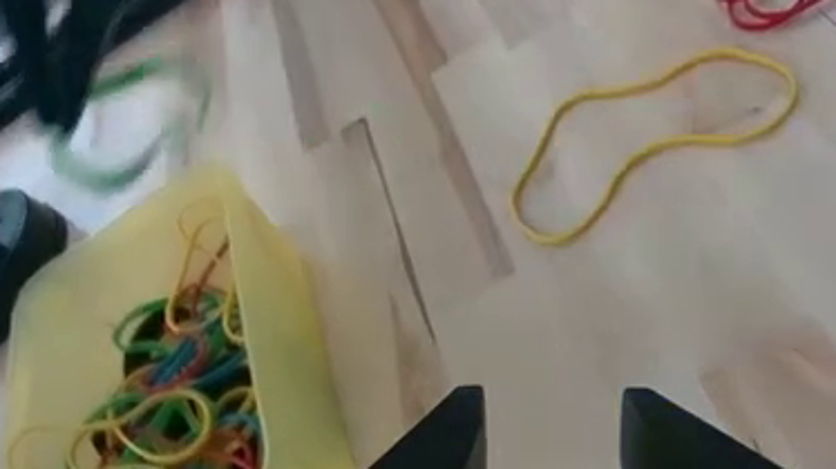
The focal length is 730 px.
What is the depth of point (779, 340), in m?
0.245
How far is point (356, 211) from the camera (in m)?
0.374
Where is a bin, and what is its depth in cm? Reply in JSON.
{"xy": [280, 275], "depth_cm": 32.8}
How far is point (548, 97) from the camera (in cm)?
35.4
